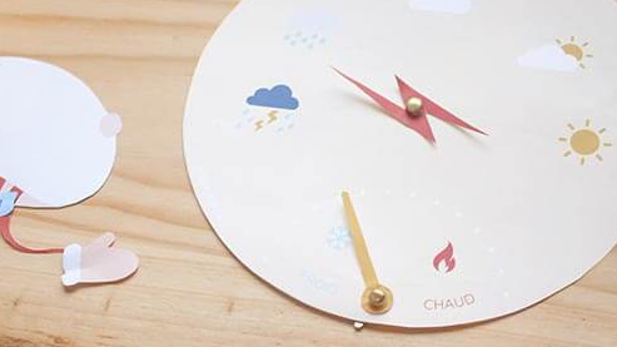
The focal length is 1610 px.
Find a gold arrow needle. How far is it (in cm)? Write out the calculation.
Position in the image: (372, 284)
Edges: (343, 192), (381, 313)
Size in the image = √((381 - 343)² + (313 - 192)²) = 127 px
Actual size ≈ 4.0 cm
Distance = focal length × actual size / size in the image = 1610 × 4.0 / 127 = 50.7 cm
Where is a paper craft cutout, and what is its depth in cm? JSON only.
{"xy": [397, 179], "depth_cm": 52.0}
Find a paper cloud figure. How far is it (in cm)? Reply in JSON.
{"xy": [5, 128], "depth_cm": 55.3}
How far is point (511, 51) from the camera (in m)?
0.534
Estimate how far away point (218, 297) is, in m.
0.513
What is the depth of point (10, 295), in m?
0.524
